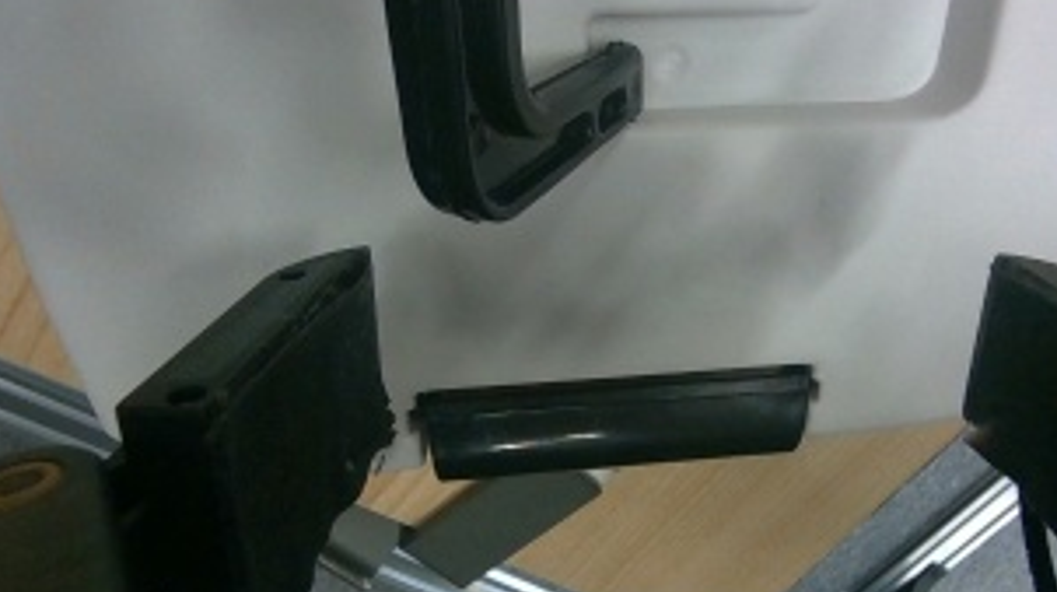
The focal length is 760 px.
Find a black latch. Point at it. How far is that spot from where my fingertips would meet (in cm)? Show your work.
Where the fingertips would meet: at (670, 320), depth: about 11.4 cm
Black latch: at (617, 422), depth: about 12.9 cm
Ahead = object depth - fingertip depth = 12.9 - 11.4 = 1.5 cm
Right of the fingertips: about -0.8 cm
Down from the fingertips: about 1.8 cm
Total distance = sqrt(ahead^2 + right^2 + down^2) = sqrt(1.5^2 + (-0.8)^2 + 1.8^2) = 2.5 cm
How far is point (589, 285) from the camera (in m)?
0.12
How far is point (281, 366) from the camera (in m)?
0.07
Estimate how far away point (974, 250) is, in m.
0.12
